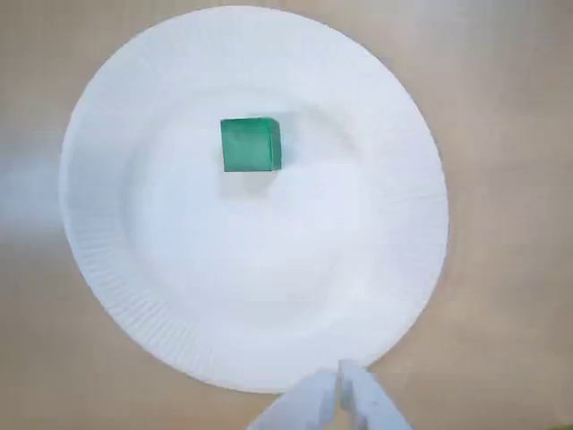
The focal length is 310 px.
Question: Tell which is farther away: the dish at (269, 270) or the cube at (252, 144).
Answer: the dish

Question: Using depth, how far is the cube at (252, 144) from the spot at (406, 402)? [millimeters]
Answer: approx. 178 mm

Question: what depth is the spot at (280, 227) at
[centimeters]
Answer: approx. 16 cm

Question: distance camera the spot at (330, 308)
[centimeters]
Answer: approx. 17 cm

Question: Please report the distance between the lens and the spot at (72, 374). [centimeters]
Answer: approx. 21 cm

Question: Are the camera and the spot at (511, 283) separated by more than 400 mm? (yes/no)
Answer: no

